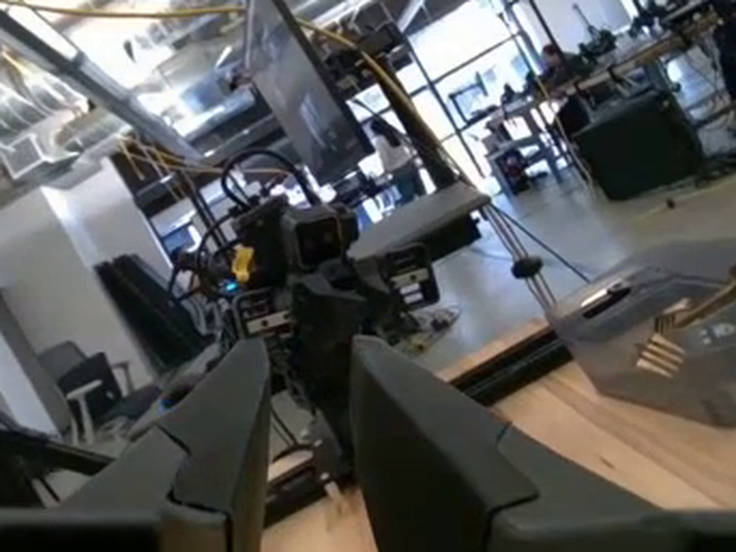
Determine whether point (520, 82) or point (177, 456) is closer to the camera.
point (177, 456)

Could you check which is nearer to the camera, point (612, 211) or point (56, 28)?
point (56, 28)

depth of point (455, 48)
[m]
5.26

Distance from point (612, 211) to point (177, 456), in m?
5.07

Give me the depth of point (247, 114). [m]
5.14

